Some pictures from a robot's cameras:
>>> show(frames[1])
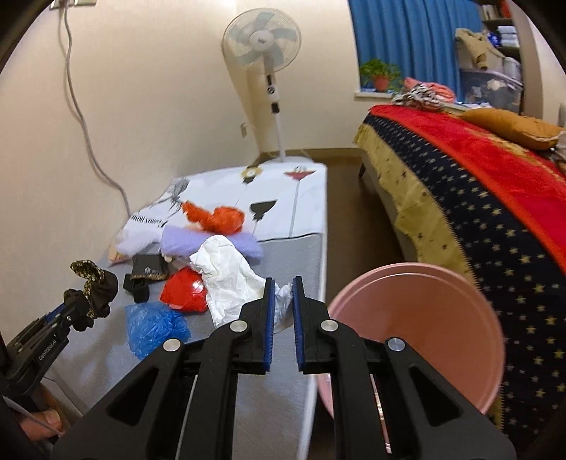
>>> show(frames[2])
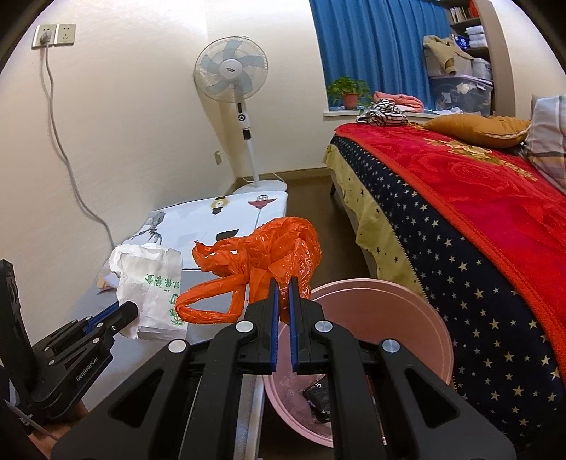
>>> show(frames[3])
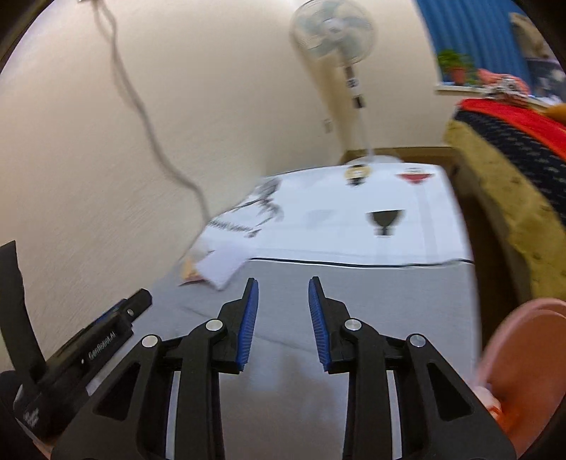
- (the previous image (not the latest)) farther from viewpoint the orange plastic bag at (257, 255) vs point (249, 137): point (249, 137)
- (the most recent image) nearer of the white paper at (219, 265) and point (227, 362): point (227, 362)
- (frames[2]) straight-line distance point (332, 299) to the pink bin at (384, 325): 10.9 centimetres
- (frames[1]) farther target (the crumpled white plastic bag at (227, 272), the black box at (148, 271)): the black box
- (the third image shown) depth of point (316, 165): 101.7 centimetres
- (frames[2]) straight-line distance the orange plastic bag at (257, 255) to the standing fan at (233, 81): 129.5 centimetres
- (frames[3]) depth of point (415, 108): 103.9 centimetres
